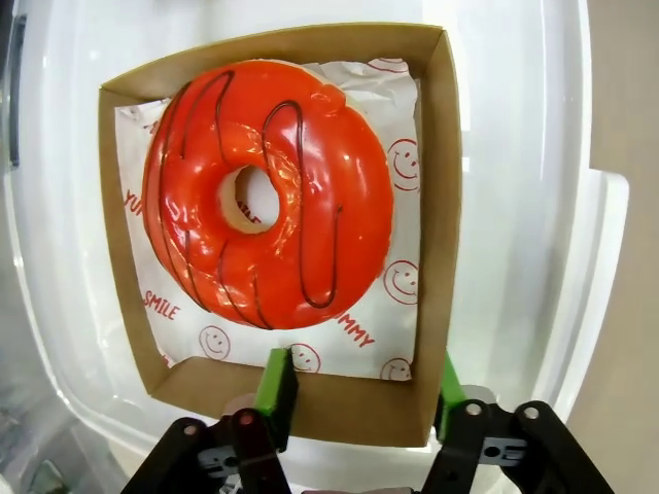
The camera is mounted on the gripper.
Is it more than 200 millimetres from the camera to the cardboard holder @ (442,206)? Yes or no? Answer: No.
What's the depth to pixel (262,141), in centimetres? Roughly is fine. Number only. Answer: 10
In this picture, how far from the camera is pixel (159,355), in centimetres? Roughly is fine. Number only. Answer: 16
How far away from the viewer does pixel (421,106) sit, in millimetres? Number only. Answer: 116
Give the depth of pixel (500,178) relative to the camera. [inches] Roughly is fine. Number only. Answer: 5
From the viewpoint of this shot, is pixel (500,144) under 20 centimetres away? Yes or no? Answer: Yes.
